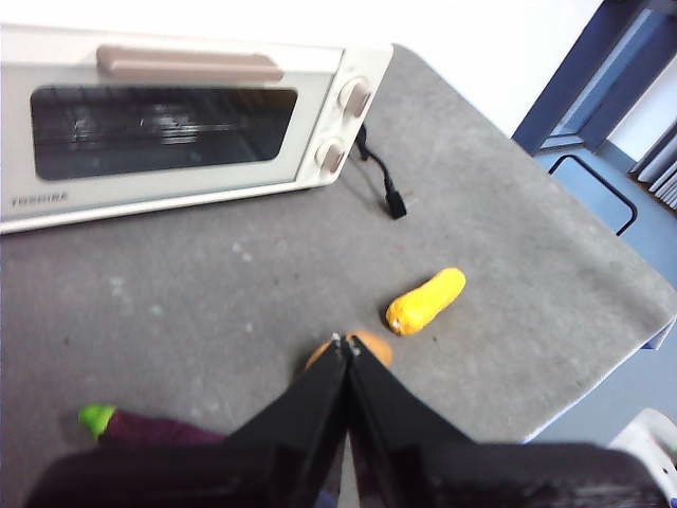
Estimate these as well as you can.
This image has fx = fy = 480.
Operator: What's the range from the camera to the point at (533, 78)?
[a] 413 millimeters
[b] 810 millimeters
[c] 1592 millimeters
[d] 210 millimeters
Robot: c
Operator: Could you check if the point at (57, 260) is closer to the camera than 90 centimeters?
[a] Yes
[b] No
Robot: a
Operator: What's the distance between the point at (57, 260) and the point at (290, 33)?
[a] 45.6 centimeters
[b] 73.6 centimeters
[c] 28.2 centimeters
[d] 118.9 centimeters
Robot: c
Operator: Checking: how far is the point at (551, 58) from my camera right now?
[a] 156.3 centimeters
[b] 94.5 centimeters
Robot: a
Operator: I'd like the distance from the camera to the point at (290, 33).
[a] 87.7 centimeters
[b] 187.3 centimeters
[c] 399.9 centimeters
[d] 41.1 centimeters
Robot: d
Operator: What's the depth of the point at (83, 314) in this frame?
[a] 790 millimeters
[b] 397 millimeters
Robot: b
